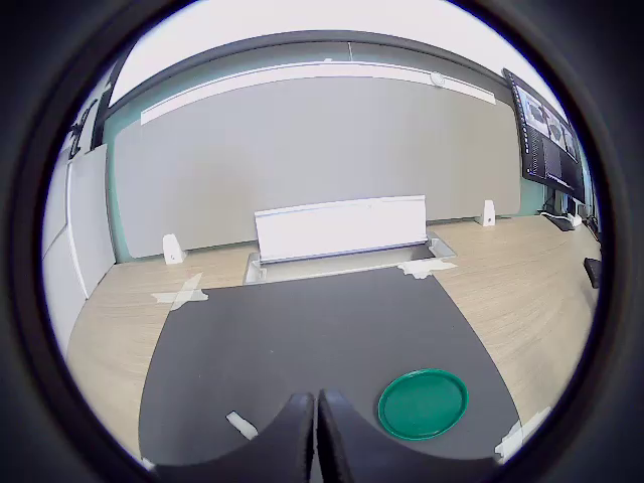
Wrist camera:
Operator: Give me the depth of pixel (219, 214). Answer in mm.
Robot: 477 mm
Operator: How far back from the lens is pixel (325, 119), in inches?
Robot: 16.6 in
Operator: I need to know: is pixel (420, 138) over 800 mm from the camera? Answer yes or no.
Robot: no
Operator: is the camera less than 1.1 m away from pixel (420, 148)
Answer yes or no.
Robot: yes
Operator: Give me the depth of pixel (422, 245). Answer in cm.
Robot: 51.7 cm
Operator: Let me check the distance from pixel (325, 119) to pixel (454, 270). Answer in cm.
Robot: 31.4 cm
